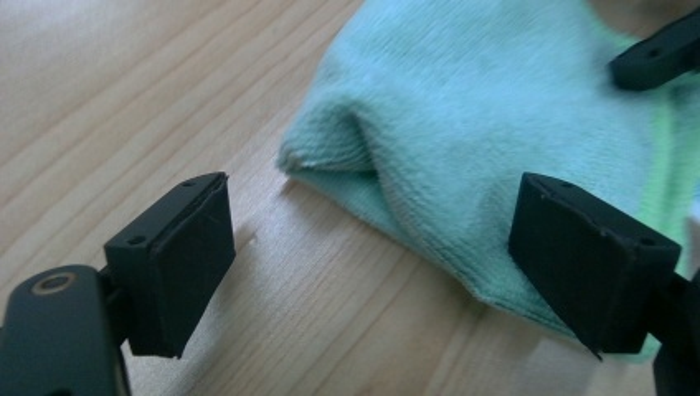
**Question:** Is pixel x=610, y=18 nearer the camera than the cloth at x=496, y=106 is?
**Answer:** Nope.

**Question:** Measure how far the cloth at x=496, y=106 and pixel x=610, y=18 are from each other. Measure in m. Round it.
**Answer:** ~0.11 m

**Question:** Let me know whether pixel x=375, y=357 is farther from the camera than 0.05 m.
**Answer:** Yep.

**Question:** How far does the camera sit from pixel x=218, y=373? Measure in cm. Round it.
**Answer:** It's about 10 cm away.

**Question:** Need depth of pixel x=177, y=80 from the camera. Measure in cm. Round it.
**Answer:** About 13 cm.

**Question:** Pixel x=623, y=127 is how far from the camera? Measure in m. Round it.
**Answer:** Estimated at 0.11 m.

